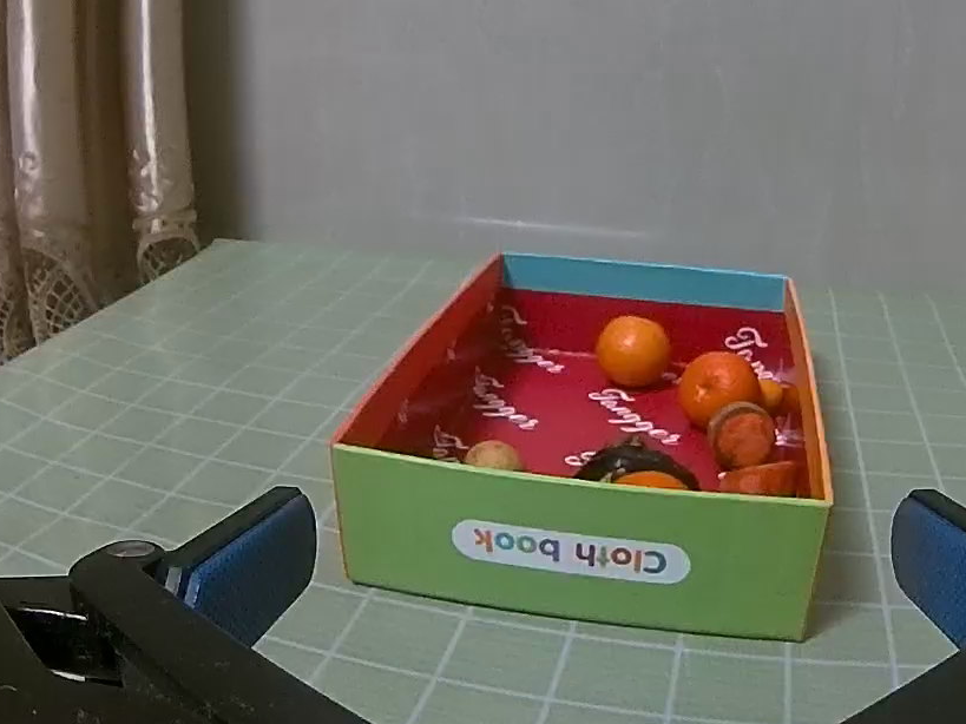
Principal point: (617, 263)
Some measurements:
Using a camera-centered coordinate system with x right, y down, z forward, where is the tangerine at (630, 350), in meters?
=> (0.010, 0.033, 0.448)
